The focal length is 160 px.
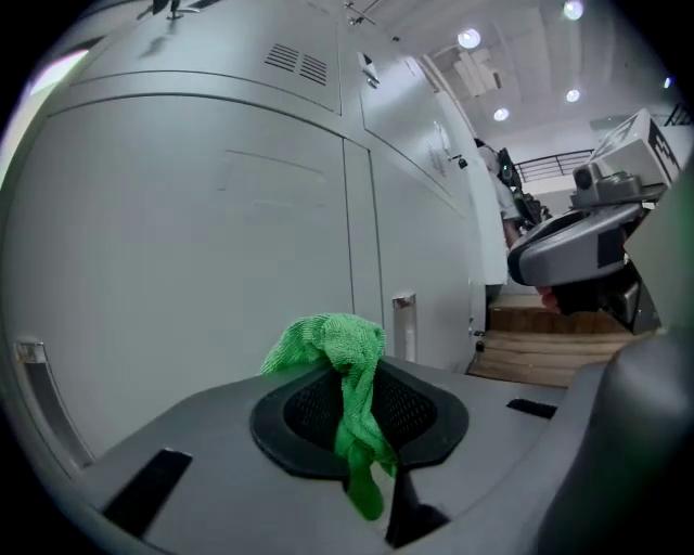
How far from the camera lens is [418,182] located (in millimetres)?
196

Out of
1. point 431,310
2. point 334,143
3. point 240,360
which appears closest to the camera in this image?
point 240,360

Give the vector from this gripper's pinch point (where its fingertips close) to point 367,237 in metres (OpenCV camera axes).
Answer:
(0.005, -0.085, 0.017)

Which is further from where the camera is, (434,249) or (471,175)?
(471,175)

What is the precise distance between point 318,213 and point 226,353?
0.313 ft

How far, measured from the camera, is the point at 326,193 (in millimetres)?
105

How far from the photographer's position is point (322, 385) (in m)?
0.07

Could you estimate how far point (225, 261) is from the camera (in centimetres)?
6.7

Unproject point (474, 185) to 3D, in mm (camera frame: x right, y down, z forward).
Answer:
(511, -380, 531)

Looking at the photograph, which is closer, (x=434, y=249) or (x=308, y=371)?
(x=308, y=371)

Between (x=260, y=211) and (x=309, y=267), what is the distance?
0.04 m

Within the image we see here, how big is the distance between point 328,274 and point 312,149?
92mm

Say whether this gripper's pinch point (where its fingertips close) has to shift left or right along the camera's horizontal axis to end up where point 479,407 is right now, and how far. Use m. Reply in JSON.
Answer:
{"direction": "right", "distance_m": 0.035}

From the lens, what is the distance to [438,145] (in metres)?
0.31

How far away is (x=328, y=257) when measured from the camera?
0.340 ft

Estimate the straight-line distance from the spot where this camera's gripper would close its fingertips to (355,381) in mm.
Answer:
25

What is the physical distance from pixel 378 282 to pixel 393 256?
0.103 ft

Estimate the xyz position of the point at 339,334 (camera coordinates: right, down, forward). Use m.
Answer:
(-0.006, 0.033, 0.092)

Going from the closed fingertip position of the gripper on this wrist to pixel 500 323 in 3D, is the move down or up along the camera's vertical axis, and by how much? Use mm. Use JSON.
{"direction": "down", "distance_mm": 140}

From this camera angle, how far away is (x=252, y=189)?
0.07 m

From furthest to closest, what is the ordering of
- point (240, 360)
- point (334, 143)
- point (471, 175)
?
1. point (471, 175)
2. point (334, 143)
3. point (240, 360)

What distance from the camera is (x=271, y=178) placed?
81 millimetres

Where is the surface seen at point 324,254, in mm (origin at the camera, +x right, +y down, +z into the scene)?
(-17, -15, 102)

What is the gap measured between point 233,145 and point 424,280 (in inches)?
8.25

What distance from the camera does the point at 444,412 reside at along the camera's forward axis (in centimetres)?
3.9

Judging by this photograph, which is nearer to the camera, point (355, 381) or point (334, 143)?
point (355, 381)

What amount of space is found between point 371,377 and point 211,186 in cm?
13.6
